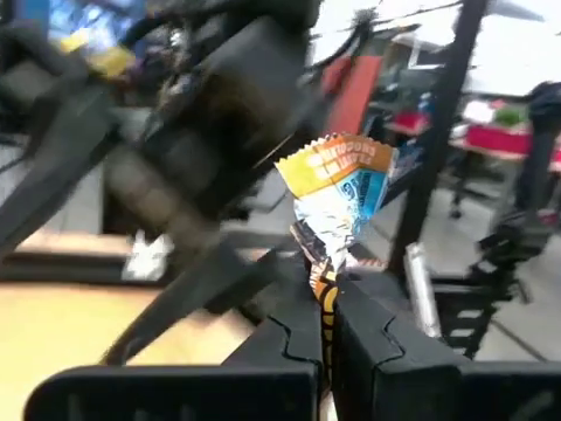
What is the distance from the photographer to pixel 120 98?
17.2 cm

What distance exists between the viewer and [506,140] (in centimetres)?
320.6

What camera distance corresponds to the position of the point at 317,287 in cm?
8.9

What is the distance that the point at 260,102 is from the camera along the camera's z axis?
0.514 feet

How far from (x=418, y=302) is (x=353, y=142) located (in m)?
0.563

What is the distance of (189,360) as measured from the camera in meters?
0.417

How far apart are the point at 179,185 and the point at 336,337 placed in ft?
0.401

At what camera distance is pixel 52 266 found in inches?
20.56

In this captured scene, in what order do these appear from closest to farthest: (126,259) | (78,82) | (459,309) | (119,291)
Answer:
1. (78,82)
2. (119,291)
3. (126,259)
4. (459,309)

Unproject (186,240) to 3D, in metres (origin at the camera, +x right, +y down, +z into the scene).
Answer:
(-0.046, 0.015, 0.185)

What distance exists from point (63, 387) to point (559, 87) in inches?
36.13

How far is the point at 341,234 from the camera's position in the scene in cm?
9.6

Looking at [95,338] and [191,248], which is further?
[95,338]

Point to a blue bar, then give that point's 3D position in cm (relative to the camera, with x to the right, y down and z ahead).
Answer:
[337,199], at (1.5, -0.3, 9.9)

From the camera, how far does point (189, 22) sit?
198 millimetres

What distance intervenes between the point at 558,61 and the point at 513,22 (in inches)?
23.08

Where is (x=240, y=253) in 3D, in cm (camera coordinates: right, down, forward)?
(-1.8, 1.9, 16.7)
